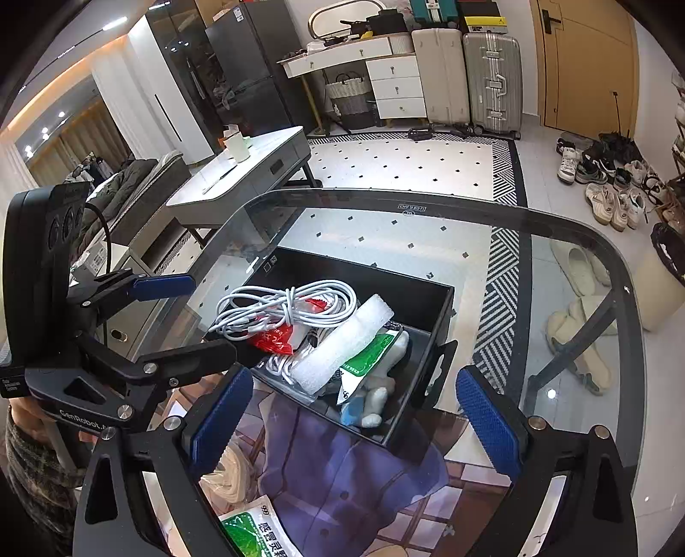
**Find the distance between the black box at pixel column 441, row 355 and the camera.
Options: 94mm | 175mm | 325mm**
175mm

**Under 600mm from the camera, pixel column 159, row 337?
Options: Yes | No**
Yes

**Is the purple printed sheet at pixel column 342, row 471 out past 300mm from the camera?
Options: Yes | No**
No

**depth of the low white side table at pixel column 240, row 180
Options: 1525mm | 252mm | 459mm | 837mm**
837mm

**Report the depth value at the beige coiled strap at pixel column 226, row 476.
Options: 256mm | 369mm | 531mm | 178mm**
178mm

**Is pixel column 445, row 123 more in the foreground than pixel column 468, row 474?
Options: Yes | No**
No

